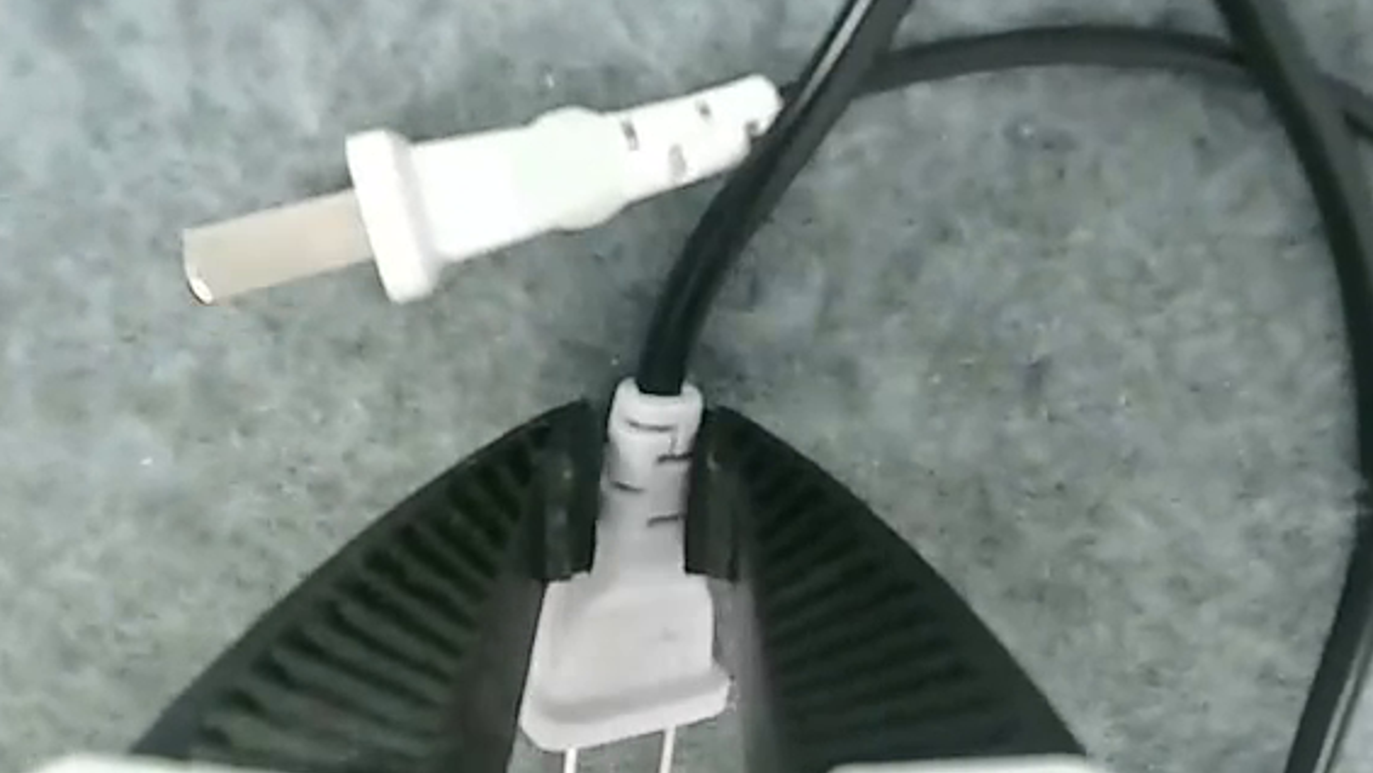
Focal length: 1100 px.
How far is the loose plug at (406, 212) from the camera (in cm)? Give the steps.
Real size ≈ 4.9 cm
Edge pixels: (182, 245), (733, 166)
Size in pixels = √((733 - 182)² + (245 - 166)²) = 557 px
Distance = focal length · real size / size in pixels = 1100 · 4.9 / 557 = 9.7 cm
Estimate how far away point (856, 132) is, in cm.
11.0
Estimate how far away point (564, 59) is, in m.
0.106
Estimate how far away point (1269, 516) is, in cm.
13.2
